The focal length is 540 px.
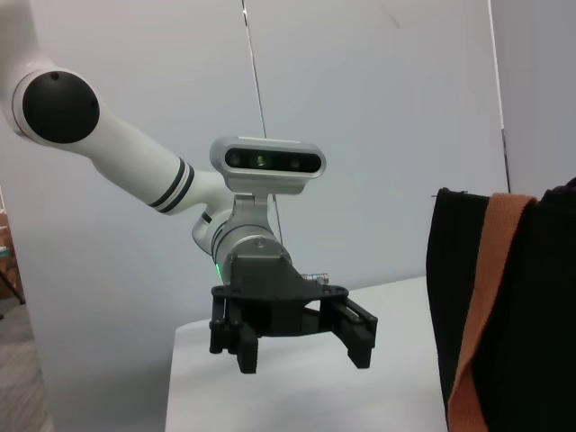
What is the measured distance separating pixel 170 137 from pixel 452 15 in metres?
0.499

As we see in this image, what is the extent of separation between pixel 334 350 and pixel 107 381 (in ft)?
1.321

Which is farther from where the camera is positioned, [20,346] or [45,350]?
[20,346]

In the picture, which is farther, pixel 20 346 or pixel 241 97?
pixel 20 346

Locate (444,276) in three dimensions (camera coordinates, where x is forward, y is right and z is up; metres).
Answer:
(0.363, 0.100, -0.040)

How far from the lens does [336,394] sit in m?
0.581

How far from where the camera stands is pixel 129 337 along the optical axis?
871mm

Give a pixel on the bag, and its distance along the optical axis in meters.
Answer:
(531, 315), 0.309 meters

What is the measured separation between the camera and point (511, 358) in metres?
0.322

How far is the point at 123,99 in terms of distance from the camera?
830 millimetres

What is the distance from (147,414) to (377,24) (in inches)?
28.69

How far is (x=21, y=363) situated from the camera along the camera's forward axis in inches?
102.72

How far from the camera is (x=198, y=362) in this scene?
72.1cm

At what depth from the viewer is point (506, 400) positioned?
12.94 inches

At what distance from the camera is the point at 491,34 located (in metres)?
0.917

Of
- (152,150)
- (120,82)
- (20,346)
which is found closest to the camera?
(152,150)

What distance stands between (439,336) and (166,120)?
599 mm

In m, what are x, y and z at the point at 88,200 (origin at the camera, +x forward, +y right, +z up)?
(0.838, -0.314, 0.026)
